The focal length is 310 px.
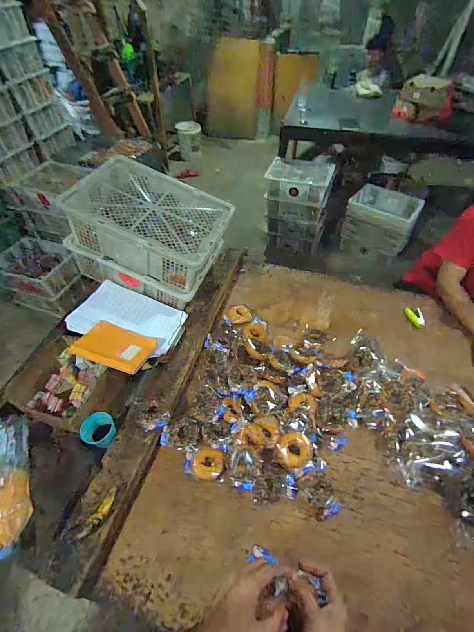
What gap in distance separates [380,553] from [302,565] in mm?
414

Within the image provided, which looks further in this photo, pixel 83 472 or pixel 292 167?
pixel 292 167

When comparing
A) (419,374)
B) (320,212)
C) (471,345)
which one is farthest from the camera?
(320,212)

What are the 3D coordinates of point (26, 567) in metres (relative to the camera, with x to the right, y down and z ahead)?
(-0.466, 0.557, 0.688)

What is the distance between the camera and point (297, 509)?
77.4cm

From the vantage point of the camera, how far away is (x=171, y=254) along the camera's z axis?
0.967 metres

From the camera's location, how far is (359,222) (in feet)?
8.586

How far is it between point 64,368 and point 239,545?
2.446 ft

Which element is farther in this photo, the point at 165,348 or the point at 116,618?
the point at 165,348

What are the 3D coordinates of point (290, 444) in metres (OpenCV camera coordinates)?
(0.146, 0.352, 0.853)

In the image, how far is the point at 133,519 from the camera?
0.770 metres

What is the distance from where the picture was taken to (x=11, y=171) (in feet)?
6.990

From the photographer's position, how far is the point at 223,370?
3.325 ft

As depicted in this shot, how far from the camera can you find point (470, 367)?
108.2cm

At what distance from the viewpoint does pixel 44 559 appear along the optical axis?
70.1 centimetres

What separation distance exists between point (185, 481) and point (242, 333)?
497mm

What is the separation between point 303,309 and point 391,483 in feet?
2.091

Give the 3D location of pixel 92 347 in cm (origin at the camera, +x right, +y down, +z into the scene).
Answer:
(-46.6, 10.2, 100.4)

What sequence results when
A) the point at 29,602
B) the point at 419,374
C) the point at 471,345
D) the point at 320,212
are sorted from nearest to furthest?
1. the point at 29,602
2. the point at 419,374
3. the point at 471,345
4. the point at 320,212

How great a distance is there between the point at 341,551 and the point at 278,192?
2353mm

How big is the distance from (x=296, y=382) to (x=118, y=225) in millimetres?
746

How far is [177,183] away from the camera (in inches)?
44.48

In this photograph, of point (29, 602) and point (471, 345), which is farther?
point (471, 345)
